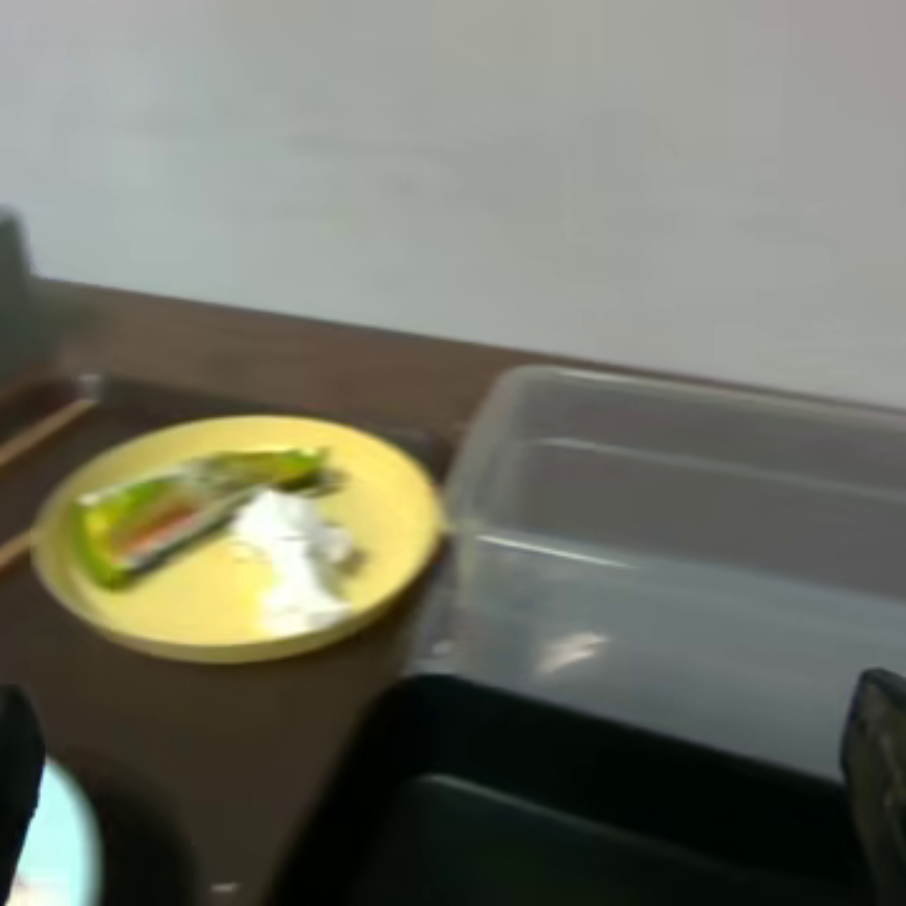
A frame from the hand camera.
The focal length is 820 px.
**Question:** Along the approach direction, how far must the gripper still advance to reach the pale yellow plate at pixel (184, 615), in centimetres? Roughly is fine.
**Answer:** 22cm

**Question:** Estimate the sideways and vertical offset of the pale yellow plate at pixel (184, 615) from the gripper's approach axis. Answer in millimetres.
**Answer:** left 105mm / down 140mm

